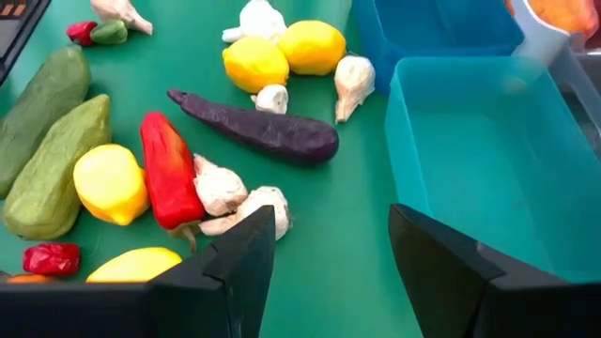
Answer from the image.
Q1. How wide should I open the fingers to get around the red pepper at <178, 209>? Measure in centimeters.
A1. around 3.5 cm

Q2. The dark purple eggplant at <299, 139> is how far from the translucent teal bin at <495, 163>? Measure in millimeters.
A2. around 183 mm

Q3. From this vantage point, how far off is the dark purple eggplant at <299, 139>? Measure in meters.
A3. around 0.254 m

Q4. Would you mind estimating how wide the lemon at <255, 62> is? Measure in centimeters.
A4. around 5.7 cm

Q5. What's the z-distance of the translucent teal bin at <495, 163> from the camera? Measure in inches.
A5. around 10.9 in

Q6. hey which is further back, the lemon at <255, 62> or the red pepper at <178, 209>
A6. the lemon

